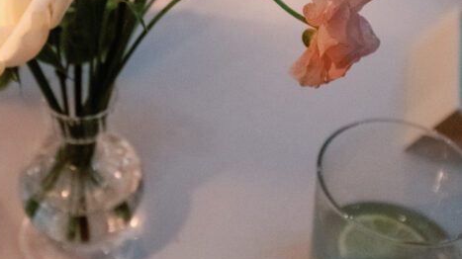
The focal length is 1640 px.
- sensor-to-surface at (56, 202) distance: 88.1 cm.
- the floral arrangement at pixel (125, 0) depth: 80.0 cm.
- the lime slice in drink range from camera: 80.3 cm.
- nearer to lens (the surface at (64, 161) / the surface at (328, 34)): The surface at (328, 34).
- the crystal bud vase at pixel (81, 201) → the lime slice in drink at pixel (375, 236) length: 16.6 cm.
